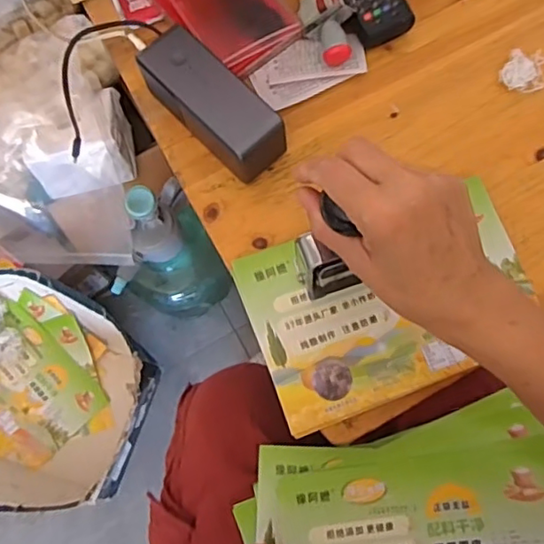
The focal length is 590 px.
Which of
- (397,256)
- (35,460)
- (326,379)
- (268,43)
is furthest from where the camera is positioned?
(35,460)

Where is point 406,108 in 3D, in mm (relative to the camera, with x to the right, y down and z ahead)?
(117, -141, 512)

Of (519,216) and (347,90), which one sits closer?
(519,216)

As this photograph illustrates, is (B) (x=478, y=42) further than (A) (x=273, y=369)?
Yes

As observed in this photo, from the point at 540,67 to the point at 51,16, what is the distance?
65.0cm

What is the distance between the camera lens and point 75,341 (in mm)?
850

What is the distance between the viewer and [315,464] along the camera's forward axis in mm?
460

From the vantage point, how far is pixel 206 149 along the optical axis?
515 millimetres

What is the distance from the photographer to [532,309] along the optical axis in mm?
330

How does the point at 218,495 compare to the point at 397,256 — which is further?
the point at 218,495

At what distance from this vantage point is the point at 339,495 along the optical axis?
1.476ft

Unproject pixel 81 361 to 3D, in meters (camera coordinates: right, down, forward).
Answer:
(-0.265, 0.127, 0.852)

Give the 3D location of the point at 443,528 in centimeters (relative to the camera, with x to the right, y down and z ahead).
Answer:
(13.1, 19.4, 43.9)

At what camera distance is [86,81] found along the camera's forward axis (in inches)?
29.46

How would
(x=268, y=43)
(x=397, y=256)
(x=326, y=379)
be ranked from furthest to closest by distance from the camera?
(x=268, y=43) → (x=326, y=379) → (x=397, y=256)

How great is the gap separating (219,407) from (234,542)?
0.104 metres

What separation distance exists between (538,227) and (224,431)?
11.92 inches

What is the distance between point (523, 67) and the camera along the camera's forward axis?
505 millimetres

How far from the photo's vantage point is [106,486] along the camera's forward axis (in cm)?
77.7

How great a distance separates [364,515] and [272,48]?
0.395m

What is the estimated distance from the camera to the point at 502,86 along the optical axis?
508 millimetres

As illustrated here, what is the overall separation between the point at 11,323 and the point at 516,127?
0.703 m

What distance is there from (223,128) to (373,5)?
0.177m
